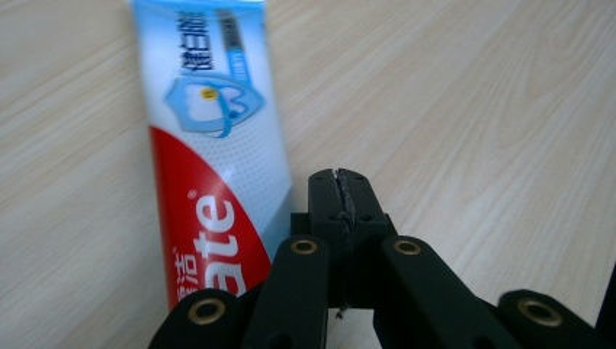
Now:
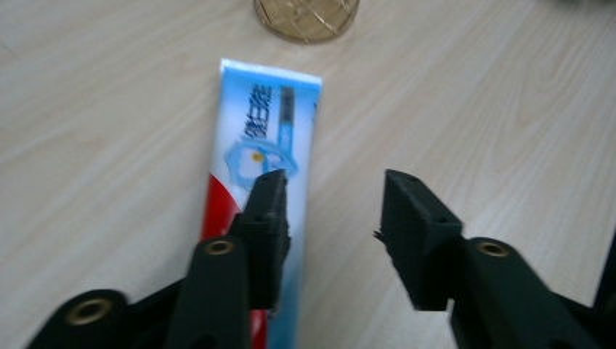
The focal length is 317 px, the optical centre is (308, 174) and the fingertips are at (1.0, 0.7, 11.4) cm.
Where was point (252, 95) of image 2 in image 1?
[180, 22]
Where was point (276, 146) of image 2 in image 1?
[230, 77]
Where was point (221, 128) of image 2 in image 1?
[149, 68]
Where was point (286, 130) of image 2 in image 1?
[238, 57]
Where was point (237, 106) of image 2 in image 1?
[164, 37]
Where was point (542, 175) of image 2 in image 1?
[552, 155]
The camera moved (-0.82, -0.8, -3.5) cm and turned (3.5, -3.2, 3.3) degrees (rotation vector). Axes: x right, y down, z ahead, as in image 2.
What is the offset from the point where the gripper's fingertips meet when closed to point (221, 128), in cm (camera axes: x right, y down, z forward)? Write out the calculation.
In image 1: (149, 68)
Lens distortion: small
Without the rotation = (149, 68) rotated by (-3.5, 3.2, -3.3) degrees = (168, 100)
Shift in x = 168 - 221 = -53 px
Pixels from centre = 168 - 308 = -140 px
Depth = (focal length · move right - pixels from centre · move ahead) / shift = (317 · (-0.82) - (-140) · (-3.5)) / (-53) = (-259.94 - 490) / (-53) = -749.94 / (-53) = 14.1 cm
Right of the camera = (x - centre x) · depth / focal length = (221 - 308) · 14.1 / 317 = -3.9 cm
Down from the camera = (y - centre y) · depth / focal length = (128 - 174) · 14.1 / 317 = -2.0 cm
Offset = (right, down, depth) - fingertips = (-3.9, -2.0, 14.1) - (1.0, 0.7, 11.4) = (-4.9, -2.7, 2.7) cm
Would the fingertips close on that exact spot? no
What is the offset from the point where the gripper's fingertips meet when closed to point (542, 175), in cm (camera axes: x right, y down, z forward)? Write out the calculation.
In image 1: (552, 155)
Lens distortion: small
Without the rotation = (552, 155) rotated by (-3.5, 3.2, -3.3) degrees = (580, 159)
Shift in x = 580 - 542 = 38 px
Pixels from centre = 580 - 308 = 272 px
Depth = (focal length · move right - pixels from centre · move ahead) / shift = (317 · (-0.82) - 272 · (-3.5)) / 38 = (-259.94 - (-952)) / 38 = 692.06 / 38 = 18.2 cm
Right of the camera ≈ 13.6 cm
Down from the camera ≈ 0.0 cm
Offset = (right, down, depth) - fingertips = (13.6, 0.0, 18.2) - (1.0, 0.7, 11.4) = (12.6, -0.7, 6.8) cm
Would the fingertips close on that exact spot? no
